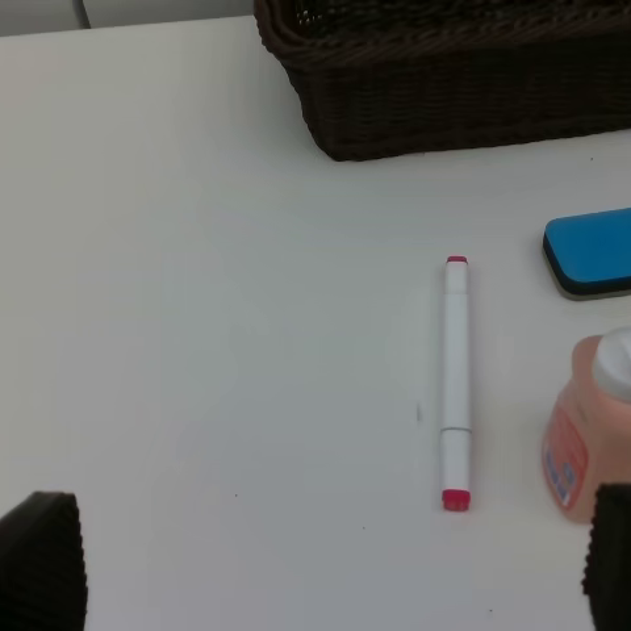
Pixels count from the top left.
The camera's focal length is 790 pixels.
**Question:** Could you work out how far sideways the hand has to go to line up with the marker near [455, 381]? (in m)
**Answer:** right 0.072 metres

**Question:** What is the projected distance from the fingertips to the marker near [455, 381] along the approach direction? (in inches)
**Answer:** 10.2 inches

